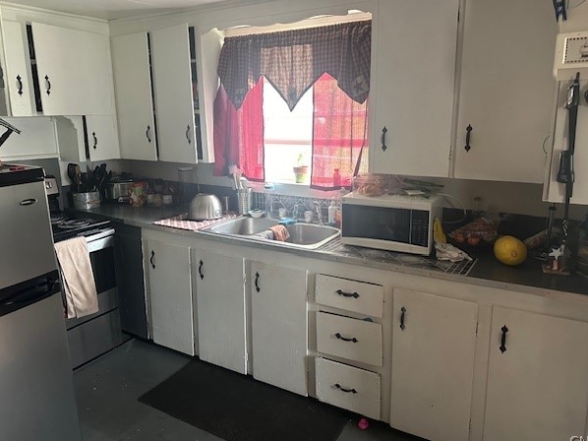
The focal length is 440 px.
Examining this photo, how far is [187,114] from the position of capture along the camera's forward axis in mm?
2975

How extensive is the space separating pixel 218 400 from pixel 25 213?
4.69ft

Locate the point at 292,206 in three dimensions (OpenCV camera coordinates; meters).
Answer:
(-0.01, -0.10, 3.00)

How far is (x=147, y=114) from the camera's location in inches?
125

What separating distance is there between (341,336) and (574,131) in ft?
4.44

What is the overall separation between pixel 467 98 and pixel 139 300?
2.36 meters

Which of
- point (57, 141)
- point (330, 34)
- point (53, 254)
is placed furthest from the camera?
point (57, 141)

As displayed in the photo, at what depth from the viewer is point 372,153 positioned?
7.55ft

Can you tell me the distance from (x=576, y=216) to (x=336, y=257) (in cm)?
116

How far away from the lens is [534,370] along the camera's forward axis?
1.82 m

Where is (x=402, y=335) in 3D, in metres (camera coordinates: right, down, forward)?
(0.51, 0.54, 2.08)

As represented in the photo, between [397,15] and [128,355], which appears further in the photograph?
[128,355]

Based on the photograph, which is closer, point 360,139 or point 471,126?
point 471,126

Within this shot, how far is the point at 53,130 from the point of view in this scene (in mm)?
3223

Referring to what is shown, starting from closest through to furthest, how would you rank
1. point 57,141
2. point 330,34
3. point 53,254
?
1. point 53,254
2. point 330,34
3. point 57,141

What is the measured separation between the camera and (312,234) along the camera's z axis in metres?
2.79

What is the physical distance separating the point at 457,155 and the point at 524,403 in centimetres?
111

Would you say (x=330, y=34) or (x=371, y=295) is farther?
(x=330, y=34)

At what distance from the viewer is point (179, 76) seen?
9.65ft

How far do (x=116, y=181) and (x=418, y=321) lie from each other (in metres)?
2.54

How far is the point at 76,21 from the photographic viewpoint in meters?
3.03

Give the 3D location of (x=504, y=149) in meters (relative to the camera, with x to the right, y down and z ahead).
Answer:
(0.94, -0.32, 1.98)

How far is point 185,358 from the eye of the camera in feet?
9.59
